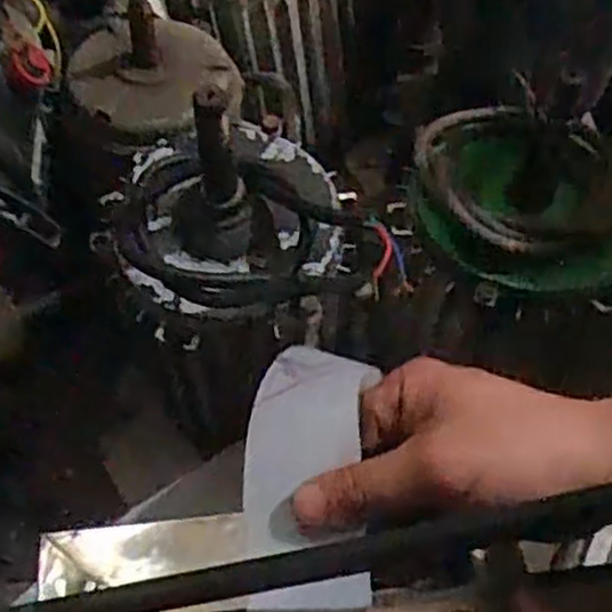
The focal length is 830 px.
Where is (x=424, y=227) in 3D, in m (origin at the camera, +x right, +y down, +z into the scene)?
(0.066, -0.044, 0.467)

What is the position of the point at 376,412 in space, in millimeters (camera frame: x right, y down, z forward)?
(29, 44, 346)

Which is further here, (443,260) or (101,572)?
(443,260)

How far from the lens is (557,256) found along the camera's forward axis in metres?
0.443

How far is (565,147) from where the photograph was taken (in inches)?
18.71

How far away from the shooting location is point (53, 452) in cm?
56.4

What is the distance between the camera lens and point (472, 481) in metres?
0.306

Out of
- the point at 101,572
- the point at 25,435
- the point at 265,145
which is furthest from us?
the point at 25,435

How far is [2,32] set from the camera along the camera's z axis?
0.506 metres

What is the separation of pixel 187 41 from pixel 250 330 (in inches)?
9.36

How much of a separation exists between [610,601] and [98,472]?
0.352m

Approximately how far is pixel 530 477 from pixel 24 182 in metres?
0.359

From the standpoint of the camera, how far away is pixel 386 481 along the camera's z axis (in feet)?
1.036

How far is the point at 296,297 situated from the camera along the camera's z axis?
439mm

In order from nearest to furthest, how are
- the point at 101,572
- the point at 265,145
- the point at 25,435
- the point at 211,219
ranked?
the point at 101,572 → the point at 211,219 → the point at 265,145 → the point at 25,435

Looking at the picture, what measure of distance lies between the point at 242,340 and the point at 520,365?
309 mm

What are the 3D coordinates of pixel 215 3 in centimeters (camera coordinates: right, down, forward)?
(-6.5, -21.6, 59.5)

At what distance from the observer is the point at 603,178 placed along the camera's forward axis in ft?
1.564

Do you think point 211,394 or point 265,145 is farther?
point 211,394

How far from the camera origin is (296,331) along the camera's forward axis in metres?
0.445

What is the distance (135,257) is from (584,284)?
9.22 inches

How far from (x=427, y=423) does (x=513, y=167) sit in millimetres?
209

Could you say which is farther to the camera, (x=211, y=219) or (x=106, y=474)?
(x=106, y=474)
